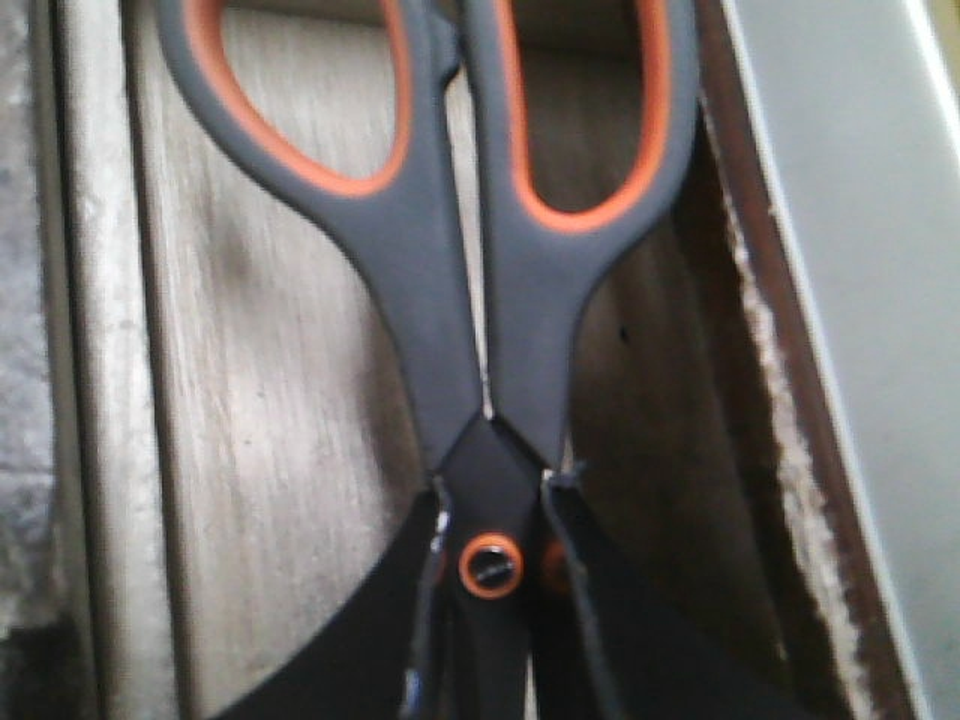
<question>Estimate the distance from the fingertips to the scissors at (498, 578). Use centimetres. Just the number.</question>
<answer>1.7</answer>
